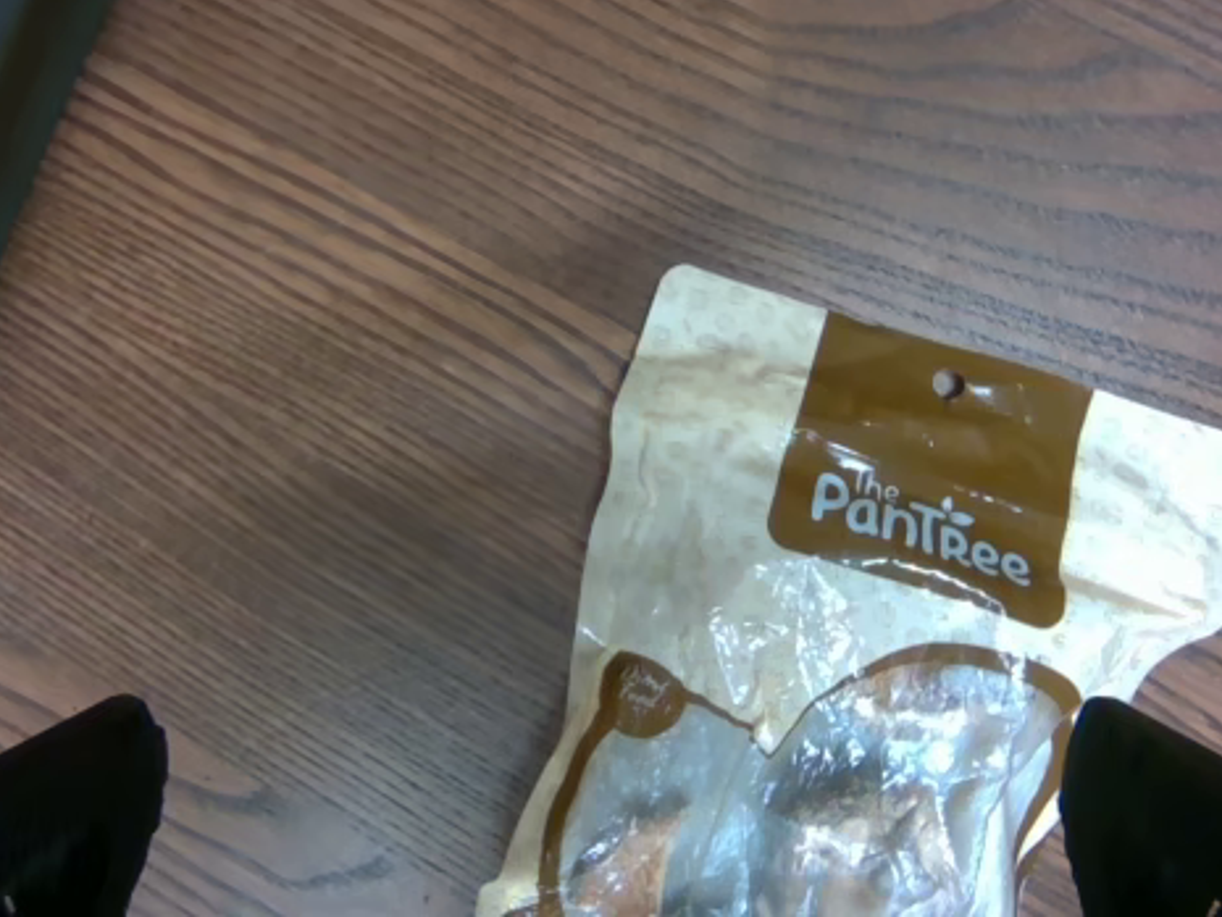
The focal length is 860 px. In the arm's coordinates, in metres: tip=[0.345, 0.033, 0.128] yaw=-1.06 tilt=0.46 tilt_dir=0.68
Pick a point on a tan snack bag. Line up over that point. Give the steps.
Tan snack bag: pixel (921, 537)
Where the gripper would land: (634, 580)
Offset right in the image ≈ 0.066 m
Offset up in the image ≈ 0.012 m
Image right, in the arm's axes = (cos(yaw), sin(yaw)) = (cos(-1.06), sin(-1.06)) = (0.489, -0.872)
Image up, in the arm's axes = (-sin(yaw), cos(yaw)) = (0.872, 0.489)
Move = offset right × image right + offset up × image up = 0.066 × (0.489, -0.872) + 0.012 × (0.872, 0.489) = (0.043, -0.052) m
New position = tip + move = (0.345, 0.033) + (0.043, -0.052) = (0.388, -0.019) m
Length of the move = √(0.043² + (-0.052)²) = 0.067 m
Lined up to begin with (within 0.02 m)? 0.067 ≥ 0.02, so no
